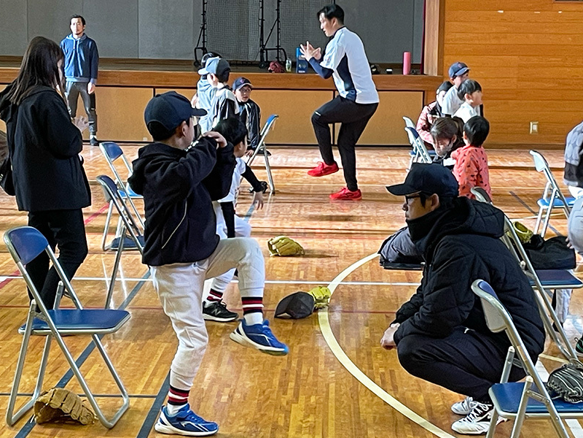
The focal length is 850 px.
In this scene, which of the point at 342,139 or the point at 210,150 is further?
the point at 342,139

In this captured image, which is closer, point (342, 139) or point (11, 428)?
point (11, 428)

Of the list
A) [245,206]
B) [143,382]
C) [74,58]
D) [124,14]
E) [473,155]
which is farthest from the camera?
[124,14]

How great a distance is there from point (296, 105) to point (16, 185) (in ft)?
29.6

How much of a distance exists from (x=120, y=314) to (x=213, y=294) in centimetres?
148

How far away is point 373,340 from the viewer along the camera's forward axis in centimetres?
476

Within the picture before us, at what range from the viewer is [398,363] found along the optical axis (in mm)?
4400

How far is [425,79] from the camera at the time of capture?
521 inches

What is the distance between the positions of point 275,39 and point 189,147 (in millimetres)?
13864

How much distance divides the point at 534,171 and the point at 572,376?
8759mm

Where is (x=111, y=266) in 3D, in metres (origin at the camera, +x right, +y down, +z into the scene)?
(-1.35, 0.35, 6.39)

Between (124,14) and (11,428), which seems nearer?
(11,428)

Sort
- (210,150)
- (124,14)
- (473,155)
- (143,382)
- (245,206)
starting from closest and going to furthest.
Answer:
(210,150)
(143,382)
(473,155)
(245,206)
(124,14)

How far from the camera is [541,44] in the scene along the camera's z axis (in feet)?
43.4

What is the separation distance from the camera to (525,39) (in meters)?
13.2

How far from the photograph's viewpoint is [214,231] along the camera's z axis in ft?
11.7

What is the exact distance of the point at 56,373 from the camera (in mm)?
4240

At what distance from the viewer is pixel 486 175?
556 cm

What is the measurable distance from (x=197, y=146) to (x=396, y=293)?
2713 mm

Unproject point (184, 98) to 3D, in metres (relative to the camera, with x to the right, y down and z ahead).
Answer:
(-0.44, -0.49, 3.44)

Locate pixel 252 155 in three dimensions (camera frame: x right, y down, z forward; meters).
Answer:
(-0.42, -0.68, 9.14)

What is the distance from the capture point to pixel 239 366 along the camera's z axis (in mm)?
4343

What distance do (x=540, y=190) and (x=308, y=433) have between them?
6.98m
